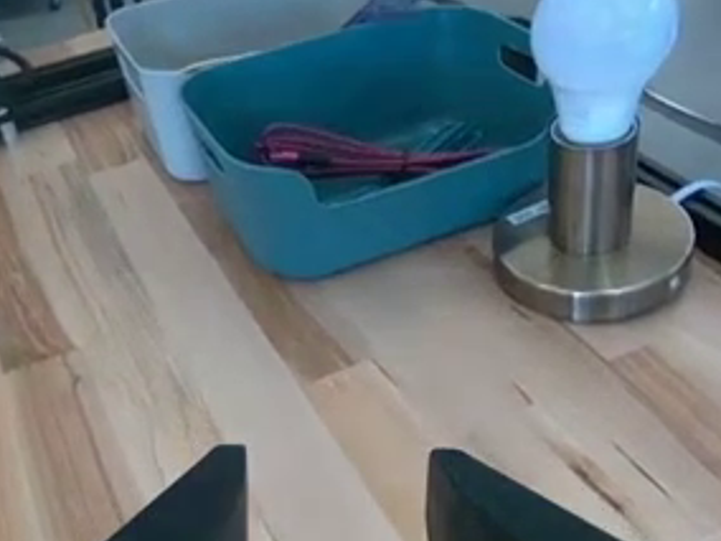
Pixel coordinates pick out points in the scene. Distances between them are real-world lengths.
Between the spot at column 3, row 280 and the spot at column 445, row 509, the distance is 17.2 in.
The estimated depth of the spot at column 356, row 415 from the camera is 14.7 in.
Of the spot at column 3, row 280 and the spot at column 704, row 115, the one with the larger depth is the spot at column 704, row 115.
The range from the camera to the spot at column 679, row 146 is 91.1 in.
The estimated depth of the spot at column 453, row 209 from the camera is 18.1 in.
